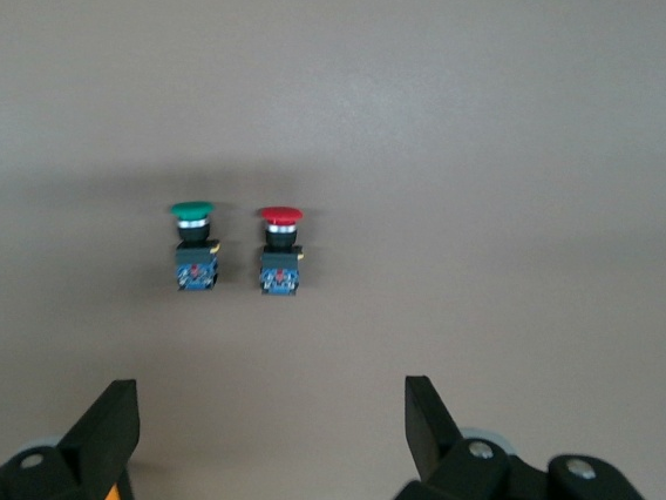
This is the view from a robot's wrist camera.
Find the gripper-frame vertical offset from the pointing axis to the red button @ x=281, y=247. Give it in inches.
0.2 inches up.

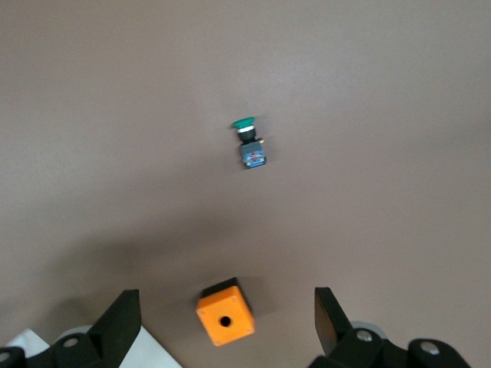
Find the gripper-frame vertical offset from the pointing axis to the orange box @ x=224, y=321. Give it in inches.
8.4 inches down.

